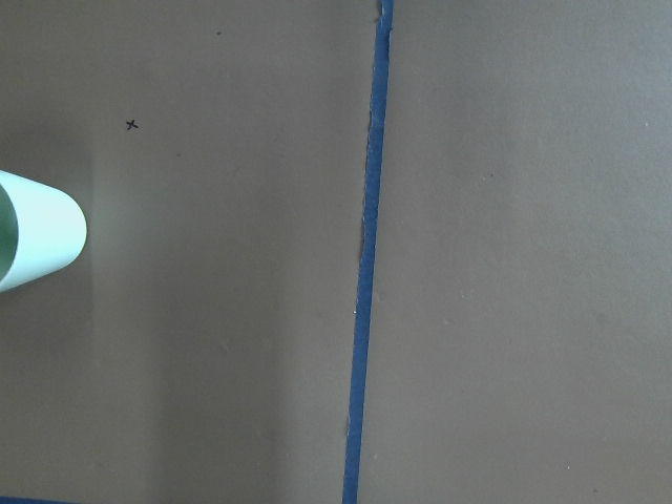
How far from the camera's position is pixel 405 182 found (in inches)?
12.75

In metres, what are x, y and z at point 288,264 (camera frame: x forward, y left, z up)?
(0.329, 0.033, -0.009)

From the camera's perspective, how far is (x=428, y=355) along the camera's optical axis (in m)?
0.33

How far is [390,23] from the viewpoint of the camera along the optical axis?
319mm

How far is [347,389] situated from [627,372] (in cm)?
19.0

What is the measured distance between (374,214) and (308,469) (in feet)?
0.60

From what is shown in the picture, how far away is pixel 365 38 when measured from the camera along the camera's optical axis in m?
0.32

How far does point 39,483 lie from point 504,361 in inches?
13.24

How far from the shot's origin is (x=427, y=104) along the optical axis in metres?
0.32

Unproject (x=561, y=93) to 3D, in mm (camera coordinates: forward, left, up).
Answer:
(318, -147, 103)

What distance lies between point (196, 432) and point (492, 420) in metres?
0.20

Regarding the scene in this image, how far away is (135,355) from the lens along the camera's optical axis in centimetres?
33.5

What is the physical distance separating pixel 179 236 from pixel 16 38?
0.17m

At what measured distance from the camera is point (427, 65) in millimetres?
319

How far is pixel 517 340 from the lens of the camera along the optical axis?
1.075 ft

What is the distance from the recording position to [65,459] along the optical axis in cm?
34.0

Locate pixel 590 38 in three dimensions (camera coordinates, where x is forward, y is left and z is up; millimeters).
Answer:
(316, -165, 138)

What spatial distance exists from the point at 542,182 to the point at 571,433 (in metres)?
0.17
